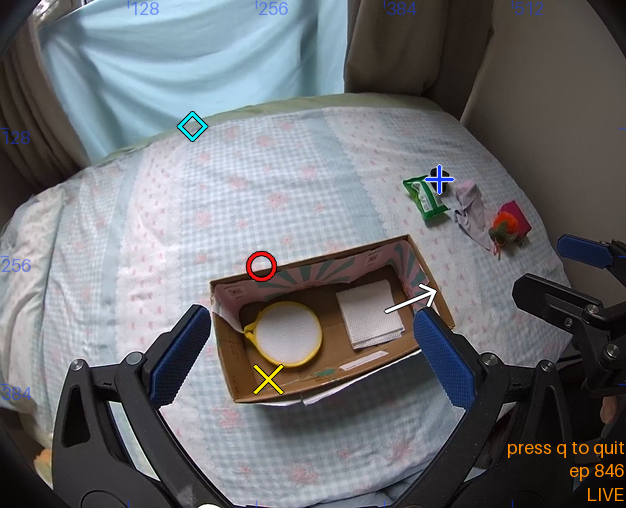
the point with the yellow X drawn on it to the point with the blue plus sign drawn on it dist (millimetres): 555
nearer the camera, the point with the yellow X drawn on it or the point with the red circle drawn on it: point with the yellow X drawn on it
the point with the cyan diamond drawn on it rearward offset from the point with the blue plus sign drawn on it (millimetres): 158
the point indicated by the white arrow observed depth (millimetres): 322
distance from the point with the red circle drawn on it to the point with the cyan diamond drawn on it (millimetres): 578
